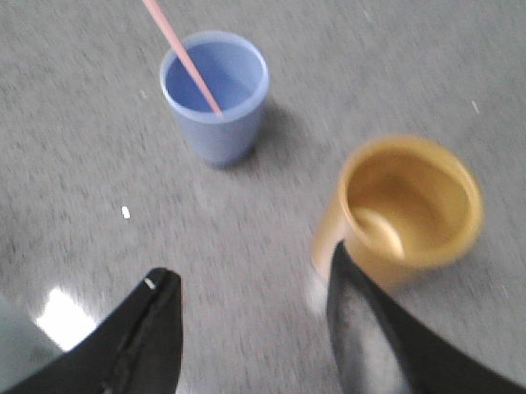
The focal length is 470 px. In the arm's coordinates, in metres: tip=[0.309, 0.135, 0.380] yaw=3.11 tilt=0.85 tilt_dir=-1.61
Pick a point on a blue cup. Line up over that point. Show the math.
Blue cup: at (231, 65)
Going straight down, the gripper lands at: (253, 381)
Error right in the image ≈ -0.012 m
Error up in the image ≈ 0.226 m
Image right, in the arm's axes = (cos(yaw), sin(yaw)) = (cos(3.11), sin(3.11)) = (-1.000, 0.032)
Image up, in the arm's axes = (-sin(yaw), cos(yaw)) = (-0.032, -1.000)
Move = error right × image right + error up × image up = -0.012 × (-1.000, 0.032) + 0.226 × (-0.032, -1.000) = (0.005, -0.226) m
Goal = tip + move = (0.309, 0.135) + (0.005, -0.226) = (0.314, -0.091) m
Length of the move = √(0.005² + (-0.226)²) = 0.226 m
Lined up before moving (within 0.02 m)? 0.226 ≥ 0.02, so no
